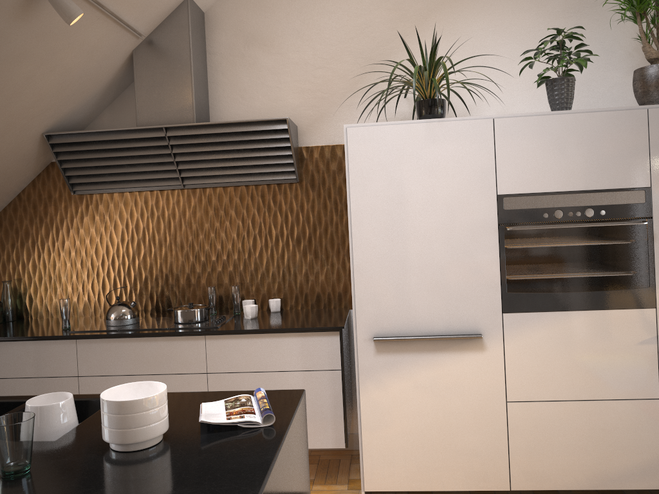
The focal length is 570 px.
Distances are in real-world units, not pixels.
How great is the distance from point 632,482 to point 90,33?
3633 mm

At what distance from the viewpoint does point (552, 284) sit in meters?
2.85

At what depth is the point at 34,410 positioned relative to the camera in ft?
5.86

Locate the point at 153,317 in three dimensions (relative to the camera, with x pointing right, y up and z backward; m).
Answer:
(-1.14, -0.61, -3.68)

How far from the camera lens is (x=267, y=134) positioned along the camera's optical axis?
347cm

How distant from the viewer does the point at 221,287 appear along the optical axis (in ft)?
12.5

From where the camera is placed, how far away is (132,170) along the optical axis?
3675mm

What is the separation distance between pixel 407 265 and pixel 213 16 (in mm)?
2152

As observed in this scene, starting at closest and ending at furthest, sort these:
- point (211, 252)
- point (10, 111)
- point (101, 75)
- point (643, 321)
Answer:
1. point (643, 321)
2. point (10, 111)
3. point (101, 75)
4. point (211, 252)

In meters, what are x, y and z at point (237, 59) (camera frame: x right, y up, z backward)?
(-0.61, 1.08, -3.77)

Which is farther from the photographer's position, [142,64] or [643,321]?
[142,64]

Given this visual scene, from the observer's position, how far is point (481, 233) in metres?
2.88

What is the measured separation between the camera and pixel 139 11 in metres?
3.24

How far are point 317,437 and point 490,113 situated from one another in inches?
87.6

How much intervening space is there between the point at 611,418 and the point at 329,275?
70.0 inches

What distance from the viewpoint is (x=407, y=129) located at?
290cm

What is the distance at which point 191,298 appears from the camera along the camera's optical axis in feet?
12.5

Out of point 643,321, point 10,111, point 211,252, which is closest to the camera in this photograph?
point 643,321

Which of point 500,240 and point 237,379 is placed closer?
point 500,240

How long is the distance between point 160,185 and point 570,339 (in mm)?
2616

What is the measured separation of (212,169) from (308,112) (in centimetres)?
72

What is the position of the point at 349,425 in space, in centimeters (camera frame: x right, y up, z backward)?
(12, -119, -335)

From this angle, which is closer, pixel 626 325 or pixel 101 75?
pixel 626 325
